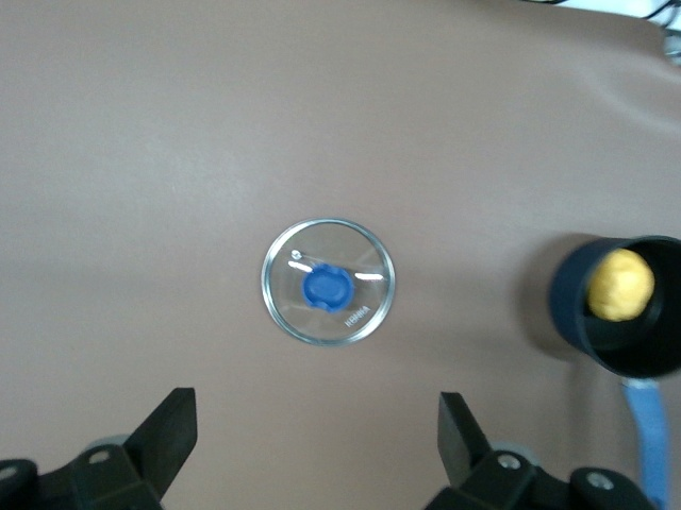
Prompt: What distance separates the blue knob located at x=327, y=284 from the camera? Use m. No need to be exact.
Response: 0.48

